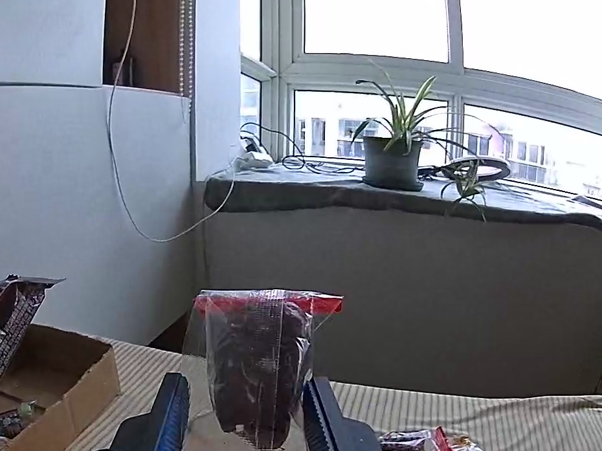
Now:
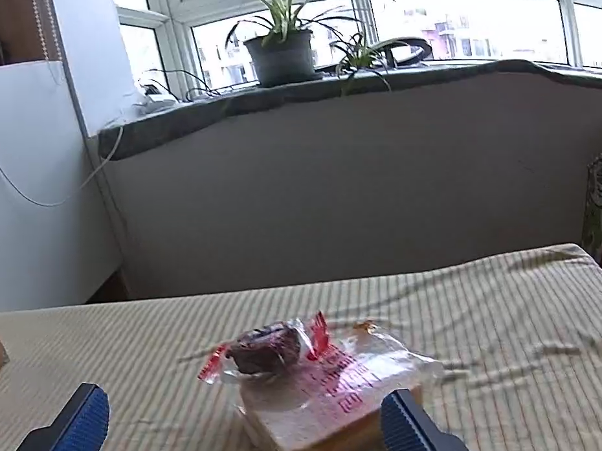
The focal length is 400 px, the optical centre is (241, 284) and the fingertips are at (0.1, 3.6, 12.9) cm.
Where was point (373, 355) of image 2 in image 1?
out of view
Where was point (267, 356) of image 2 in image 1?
out of view
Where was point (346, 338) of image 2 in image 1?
[456, 449]
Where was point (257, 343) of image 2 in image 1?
[405, 446]
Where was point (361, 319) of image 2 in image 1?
[452, 431]
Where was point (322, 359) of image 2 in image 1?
out of view
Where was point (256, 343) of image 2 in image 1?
[404, 445]
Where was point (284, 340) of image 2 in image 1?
[421, 446]
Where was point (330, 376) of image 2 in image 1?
out of view
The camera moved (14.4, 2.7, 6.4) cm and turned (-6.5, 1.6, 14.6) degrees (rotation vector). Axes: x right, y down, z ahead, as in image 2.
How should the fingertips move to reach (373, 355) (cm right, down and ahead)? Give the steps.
Same point in image 1: out of view, so can't triangulate
Depth ≈ 23.6 cm
Right of the camera ≈ 8.3 cm
Down from the camera ≈ 4.4 cm
Offset = (right, down, depth) − fingertips = (8.3, 4.4, 23.6) − (0.1, 3.6, 12.9) = (8.2, 0.8, 10.7) cm
Between the fingers? no
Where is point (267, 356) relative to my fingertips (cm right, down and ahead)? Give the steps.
Same point in image 1: out of view, so can't triangulate
Depth ≈ 24.5 cm
Right of the camera = (x − centre x) × depth / focal length = (267 − 241) × 24.5 / 400 = 1.6 cm
Down from the camera = (y − centre y) × depth / focal length = (356 − 284) × 24.5 / 400 = 4.4 cm
Offset = (right, down, depth) − fingertips = (1.6, 4.4, 24.5) − (0.1, 3.6, 12.9) = (1.5, 0.8, 11.6) cm
Between the fingers? no
